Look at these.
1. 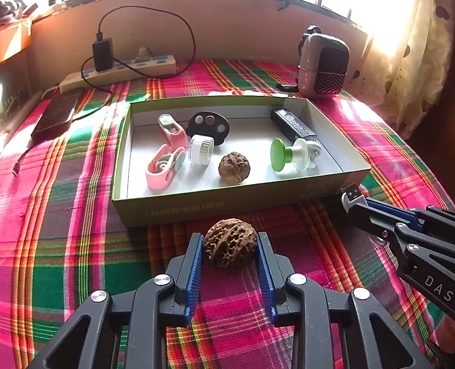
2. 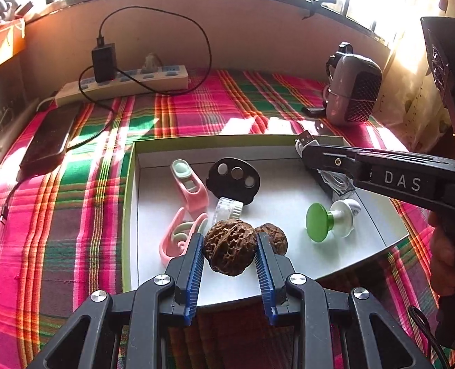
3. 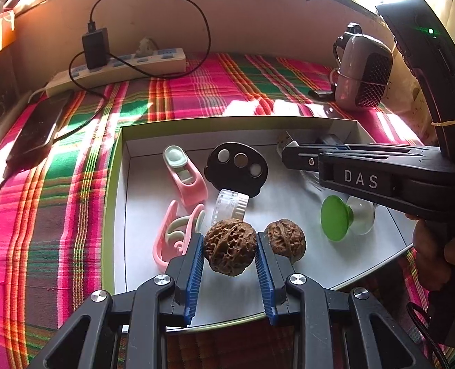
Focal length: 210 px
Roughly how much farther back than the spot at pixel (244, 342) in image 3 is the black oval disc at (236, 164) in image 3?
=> Roughly 2.0 in.
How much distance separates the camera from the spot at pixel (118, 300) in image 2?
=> Roughly 2.7 in.
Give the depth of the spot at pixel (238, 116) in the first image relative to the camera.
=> Roughly 10.7 in.
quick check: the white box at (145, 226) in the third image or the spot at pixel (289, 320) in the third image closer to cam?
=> The spot at pixel (289, 320) in the third image.
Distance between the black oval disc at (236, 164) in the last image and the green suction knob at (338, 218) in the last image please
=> Roughly 3.2 in.
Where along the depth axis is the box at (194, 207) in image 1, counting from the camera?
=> Roughly 6.1 in.
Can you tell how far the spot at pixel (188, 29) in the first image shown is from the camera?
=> Roughly 16.4 in.
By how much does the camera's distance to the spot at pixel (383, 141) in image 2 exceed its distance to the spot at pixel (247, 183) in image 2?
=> Roughly 5.9 in.
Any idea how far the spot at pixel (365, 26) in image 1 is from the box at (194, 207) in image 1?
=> Roughly 33.6 in.
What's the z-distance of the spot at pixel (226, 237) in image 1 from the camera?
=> Roughly 4.2 in.
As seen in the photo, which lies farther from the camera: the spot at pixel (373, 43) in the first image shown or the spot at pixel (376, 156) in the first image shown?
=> The spot at pixel (373, 43) in the first image shown.
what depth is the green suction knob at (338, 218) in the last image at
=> Roughly 5.3 in.
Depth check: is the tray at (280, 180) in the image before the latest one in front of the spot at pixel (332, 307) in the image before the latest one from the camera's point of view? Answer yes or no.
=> No.
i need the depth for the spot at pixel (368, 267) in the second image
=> Roughly 6.3 in.
